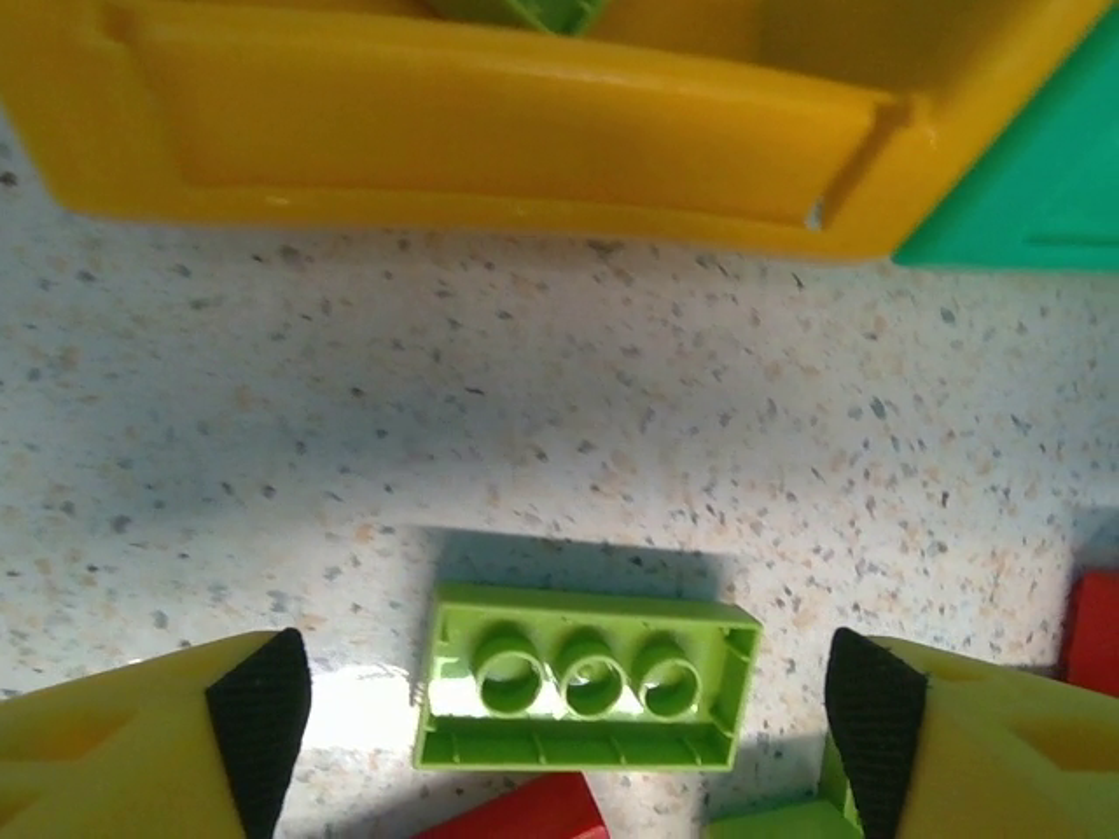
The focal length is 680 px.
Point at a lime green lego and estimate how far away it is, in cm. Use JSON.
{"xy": [546, 680], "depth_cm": 13.2}
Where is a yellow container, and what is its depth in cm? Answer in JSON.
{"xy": [782, 126], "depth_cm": 9.3}
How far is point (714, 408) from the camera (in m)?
0.140
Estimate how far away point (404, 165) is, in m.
0.088
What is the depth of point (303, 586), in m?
0.124
